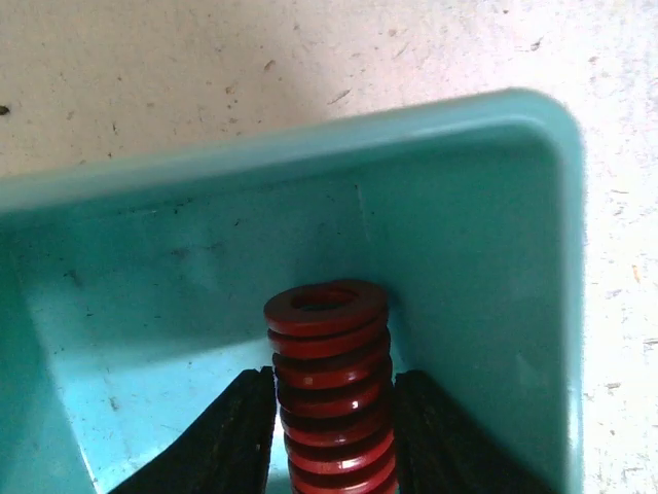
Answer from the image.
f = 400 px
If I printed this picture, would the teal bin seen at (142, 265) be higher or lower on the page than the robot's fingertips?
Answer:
higher
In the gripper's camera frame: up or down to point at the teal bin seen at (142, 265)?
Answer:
up
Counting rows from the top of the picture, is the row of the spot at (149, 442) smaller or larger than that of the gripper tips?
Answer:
larger
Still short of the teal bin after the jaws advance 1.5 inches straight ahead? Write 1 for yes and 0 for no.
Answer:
0
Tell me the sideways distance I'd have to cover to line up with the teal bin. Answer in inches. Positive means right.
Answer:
-2.0
